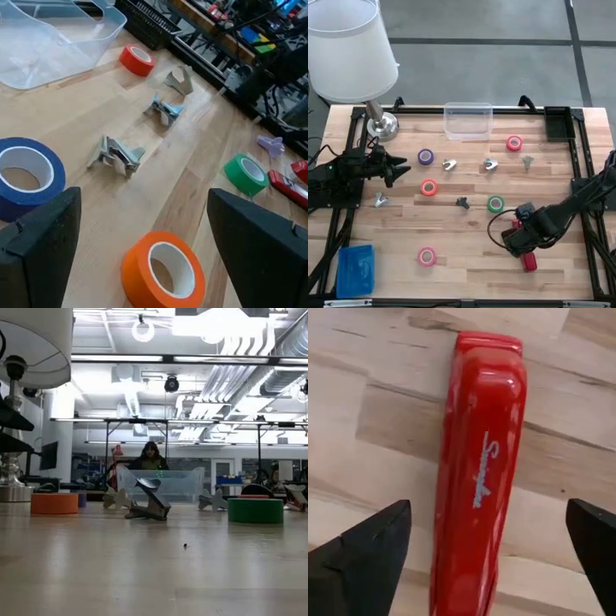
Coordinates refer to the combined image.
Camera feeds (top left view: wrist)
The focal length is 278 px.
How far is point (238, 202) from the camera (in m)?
0.090
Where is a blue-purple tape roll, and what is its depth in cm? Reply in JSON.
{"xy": [20, 178], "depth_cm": 22.4}
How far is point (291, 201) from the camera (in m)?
0.465
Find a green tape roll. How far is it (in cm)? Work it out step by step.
Location: (246, 172)
Edge pixels: (230, 159), (261, 190)
Apparent size = sqrt((261 - 230)**2 + (190 - 159)**2) = 44 px
Actual size ~ 6.1 cm
Distance = focal length * actual size / apparent size = 278 * 6.1 / 44 = 38.5 cm
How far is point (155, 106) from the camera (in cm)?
42.4
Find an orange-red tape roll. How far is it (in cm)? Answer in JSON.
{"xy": [163, 267], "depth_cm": 23.5}
